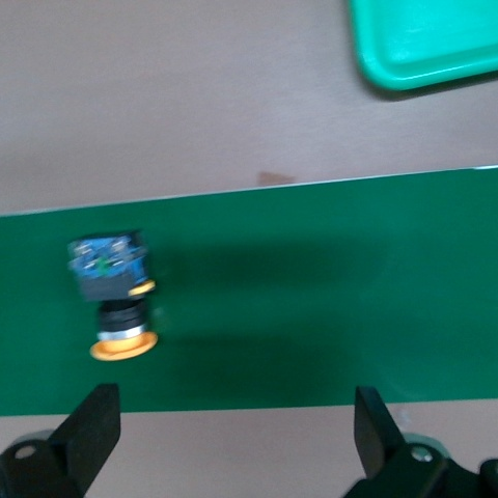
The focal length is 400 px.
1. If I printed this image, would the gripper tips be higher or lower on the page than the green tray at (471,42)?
Lower.
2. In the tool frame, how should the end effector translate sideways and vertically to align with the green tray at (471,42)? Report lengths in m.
0.158 metres to the right and 0.193 metres up.
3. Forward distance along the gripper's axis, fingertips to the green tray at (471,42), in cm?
14.1 centimetres.
